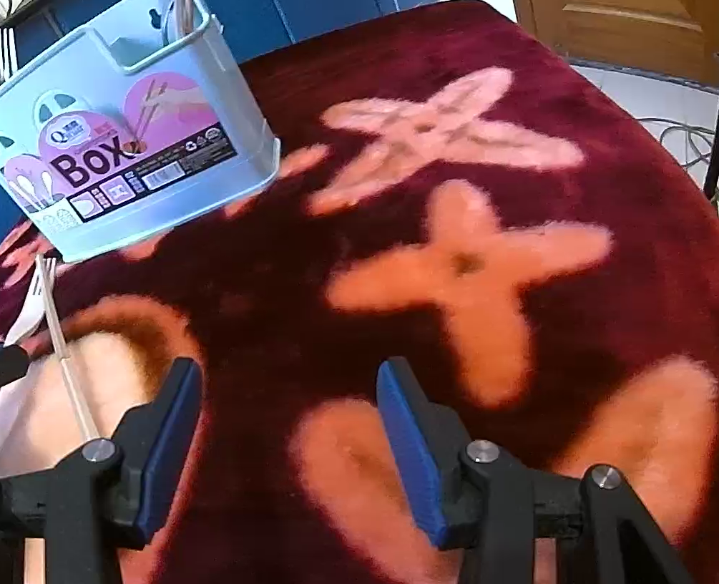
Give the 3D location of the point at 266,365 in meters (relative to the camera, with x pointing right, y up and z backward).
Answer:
(-0.035, -0.028, -0.162)

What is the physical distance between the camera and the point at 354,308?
0.167 metres

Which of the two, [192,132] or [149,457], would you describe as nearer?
[149,457]

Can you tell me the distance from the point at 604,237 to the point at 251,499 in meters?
0.157

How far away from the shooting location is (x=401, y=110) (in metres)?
0.266

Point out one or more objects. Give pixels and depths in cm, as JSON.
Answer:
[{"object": "plush dark red blanket", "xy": [609, 161], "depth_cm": 17.7}]

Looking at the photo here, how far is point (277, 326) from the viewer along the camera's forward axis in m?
0.172

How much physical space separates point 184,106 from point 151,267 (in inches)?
3.68

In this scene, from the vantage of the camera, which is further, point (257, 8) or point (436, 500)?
point (257, 8)

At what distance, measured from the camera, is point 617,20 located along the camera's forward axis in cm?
102.2

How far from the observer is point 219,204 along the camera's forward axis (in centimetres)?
26.2

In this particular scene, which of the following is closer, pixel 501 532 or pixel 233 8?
pixel 501 532

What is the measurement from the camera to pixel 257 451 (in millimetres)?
139

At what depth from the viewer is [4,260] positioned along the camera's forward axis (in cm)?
33.2

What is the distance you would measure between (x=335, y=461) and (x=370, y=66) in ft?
1.037

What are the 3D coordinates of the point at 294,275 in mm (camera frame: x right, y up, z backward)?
(-28, 7, -189)

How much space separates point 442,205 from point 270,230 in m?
0.087

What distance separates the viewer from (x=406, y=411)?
0.307 ft
